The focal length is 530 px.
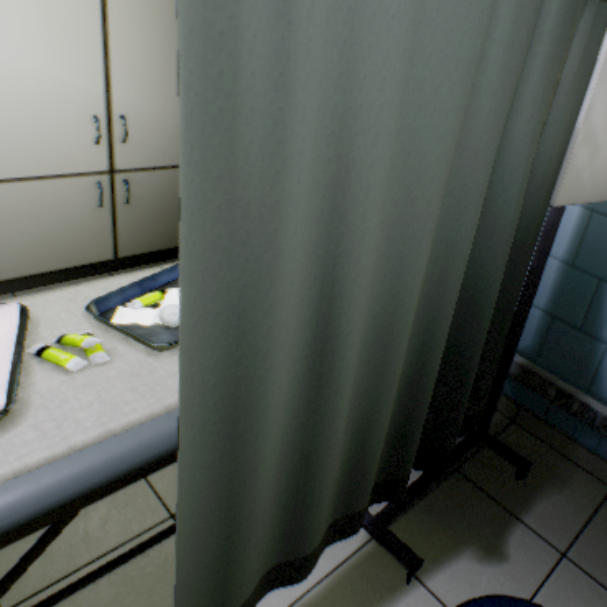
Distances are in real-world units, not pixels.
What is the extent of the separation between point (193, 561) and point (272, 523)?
0.81ft

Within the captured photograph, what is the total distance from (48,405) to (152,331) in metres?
0.35

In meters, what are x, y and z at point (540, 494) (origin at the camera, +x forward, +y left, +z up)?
(2.13, -0.99, -0.79)

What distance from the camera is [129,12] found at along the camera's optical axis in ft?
8.74

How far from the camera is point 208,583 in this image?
4.17 feet

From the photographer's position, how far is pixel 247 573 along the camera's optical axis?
4.41ft

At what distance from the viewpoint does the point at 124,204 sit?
315 centimetres

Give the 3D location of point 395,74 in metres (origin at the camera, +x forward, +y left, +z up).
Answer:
(0.89, -0.17, 0.41)

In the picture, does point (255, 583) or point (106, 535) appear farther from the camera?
point (106, 535)

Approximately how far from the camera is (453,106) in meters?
1.05

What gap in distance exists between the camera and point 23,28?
245cm

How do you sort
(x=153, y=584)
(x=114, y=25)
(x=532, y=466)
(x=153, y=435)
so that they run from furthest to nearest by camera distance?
(x=114, y=25) > (x=532, y=466) > (x=153, y=584) > (x=153, y=435)

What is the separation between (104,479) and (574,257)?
6.03 ft

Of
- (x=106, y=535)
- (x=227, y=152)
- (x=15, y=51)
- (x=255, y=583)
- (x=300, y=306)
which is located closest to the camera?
(x=227, y=152)

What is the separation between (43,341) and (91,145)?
1.68 meters

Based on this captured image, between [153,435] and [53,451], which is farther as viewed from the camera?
[153,435]

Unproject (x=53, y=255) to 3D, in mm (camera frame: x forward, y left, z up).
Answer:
(3048, 1322, 274)

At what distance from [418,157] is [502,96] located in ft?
1.00

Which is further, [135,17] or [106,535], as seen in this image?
[135,17]

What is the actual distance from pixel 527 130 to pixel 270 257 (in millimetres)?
853

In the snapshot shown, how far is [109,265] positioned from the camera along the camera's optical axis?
333 cm

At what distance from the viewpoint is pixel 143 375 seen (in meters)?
1.44

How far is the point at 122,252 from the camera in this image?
3.29 metres
